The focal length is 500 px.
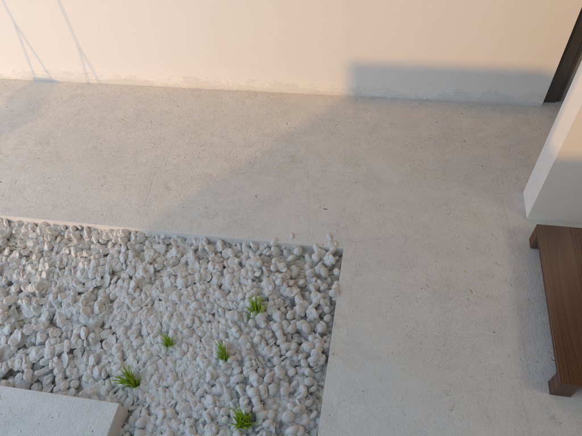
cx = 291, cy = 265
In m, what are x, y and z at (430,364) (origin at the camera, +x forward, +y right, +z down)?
(1.85, 0.51, 0.36)

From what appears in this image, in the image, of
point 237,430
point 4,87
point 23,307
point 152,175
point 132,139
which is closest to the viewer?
point 237,430

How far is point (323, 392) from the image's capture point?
187cm

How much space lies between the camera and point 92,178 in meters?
2.55

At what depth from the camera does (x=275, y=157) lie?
2.56 meters

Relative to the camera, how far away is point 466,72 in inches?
102

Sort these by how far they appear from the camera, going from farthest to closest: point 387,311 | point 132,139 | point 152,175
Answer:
point 132,139 > point 152,175 > point 387,311

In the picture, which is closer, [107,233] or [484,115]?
[107,233]

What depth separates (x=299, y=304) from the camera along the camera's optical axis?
202 cm

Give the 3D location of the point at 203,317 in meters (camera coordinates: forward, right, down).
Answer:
(2.05, -0.36, 0.21)

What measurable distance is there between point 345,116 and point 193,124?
32.8 inches

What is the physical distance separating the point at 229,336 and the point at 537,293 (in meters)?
1.24

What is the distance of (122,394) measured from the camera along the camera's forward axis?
1.88 meters

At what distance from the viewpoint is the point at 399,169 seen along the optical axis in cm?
245

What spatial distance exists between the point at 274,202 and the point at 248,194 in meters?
0.14

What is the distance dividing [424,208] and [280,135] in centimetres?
87

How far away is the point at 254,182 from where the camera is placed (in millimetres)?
2462

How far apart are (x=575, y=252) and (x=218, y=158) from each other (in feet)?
5.53

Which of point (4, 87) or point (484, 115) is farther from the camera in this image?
point (4, 87)

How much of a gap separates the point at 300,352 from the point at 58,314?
3.38ft

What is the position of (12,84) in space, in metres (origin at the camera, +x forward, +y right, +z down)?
(3.10, -1.72, -1.12)

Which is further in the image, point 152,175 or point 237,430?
point 152,175

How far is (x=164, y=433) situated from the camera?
1.78 meters
